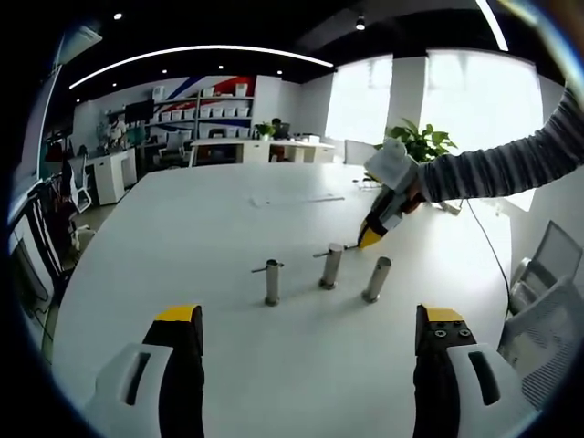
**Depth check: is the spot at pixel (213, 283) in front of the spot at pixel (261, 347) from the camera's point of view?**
no

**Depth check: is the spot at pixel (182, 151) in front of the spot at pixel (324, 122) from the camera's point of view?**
yes

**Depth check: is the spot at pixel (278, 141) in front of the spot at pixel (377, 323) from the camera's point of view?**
no

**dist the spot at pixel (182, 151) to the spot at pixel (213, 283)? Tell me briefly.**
Somewhere around 183.2 inches.

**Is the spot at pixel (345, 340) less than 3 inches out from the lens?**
no

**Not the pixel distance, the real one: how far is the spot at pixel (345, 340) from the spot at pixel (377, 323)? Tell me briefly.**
Straight line: 2.0 inches.

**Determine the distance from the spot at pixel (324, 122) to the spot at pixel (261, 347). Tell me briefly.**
Best guess: 191.9 inches.

